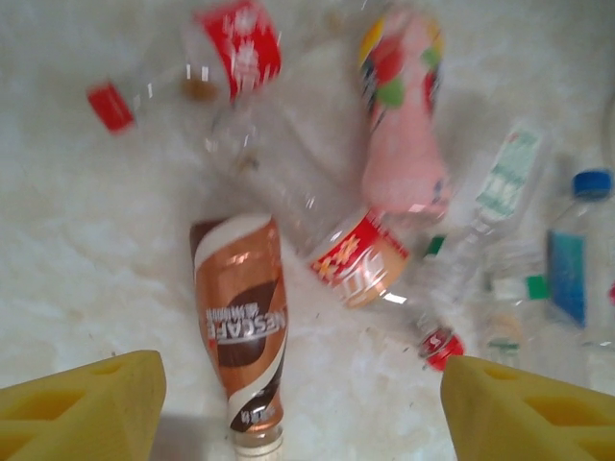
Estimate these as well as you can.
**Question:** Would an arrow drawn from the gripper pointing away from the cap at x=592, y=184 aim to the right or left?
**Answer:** Left

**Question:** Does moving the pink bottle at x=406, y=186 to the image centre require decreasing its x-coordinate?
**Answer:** Yes

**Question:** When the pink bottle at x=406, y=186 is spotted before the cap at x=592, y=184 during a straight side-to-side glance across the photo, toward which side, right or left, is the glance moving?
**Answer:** Right

